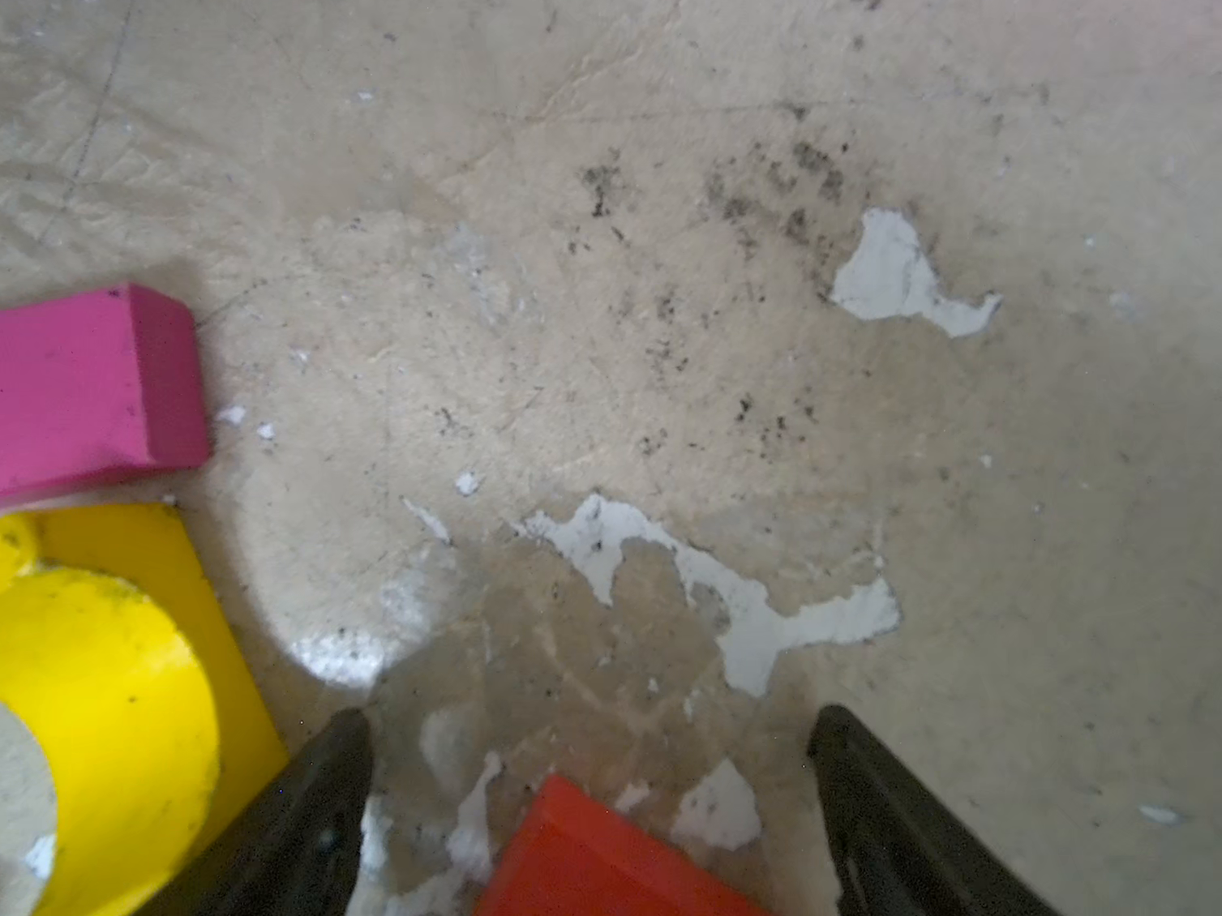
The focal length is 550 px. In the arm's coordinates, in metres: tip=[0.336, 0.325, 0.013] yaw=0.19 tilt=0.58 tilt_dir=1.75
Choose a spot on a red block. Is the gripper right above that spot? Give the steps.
Red block: at (582, 867)
Spot straight below the gripper: (582, 733)
Offset right in the picture ≈ 0.000 m
Offset up in the picture ≈ -0.014 m
Picture right, in the arm's axes = (cos(yaw), sin(yaw)) = (cos(0.19), sin(0.19)) = (0.982, 0.189)
Picture up, in the arm's axes = (-sin(yaw), cos(yaw)) = (-0.189, 0.982)
Move = offset right * picture right + offset up * picture up = 0.000 * (0.982, 0.189) + (-0.014) * (-0.189, 0.982) = (0.003, -0.014) m
New position = tip + move = (0.336, 0.325) + (0.003, -0.014) = (0.339, 0.311) m
Length of the move = sqrt(0.003^2 + (-0.014)^2) = 0.014 m
Lined up (within 0.02 m)? 0.014 < 0.02, so yes
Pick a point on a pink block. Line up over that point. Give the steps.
Pink block: at (19, 404)
Spot straight below the gripper: (582, 733)
Offset right in the picture ≈ -0.092 m
Offset up in the picture ≈ 0.054 m
Picture right, in the arm's axes = (cos(yaw), sin(yaw)) = (cos(0.19), sin(0.19)) = (0.982, 0.189)
Picture up, in the arm's axes = (-sin(yaw), cos(yaw)) = (-0.189, 0.982)
Move = offset right * picture right + offset up * picture up = -0.092 * (0.982, 0.189) + 0.054 * (-0.189, 0.982) = (-0.101, 0.036) m
New position = tip + move = (0.336, 0.325) + (-0.101, 0.036) = (0.235, 0.361) m
Length of the move = sqrt((-0.101)^2 + 0.036^2) = 0.107 m
Lined up before moving (within 0.02 m)? 0.107 >= 0.02, so no
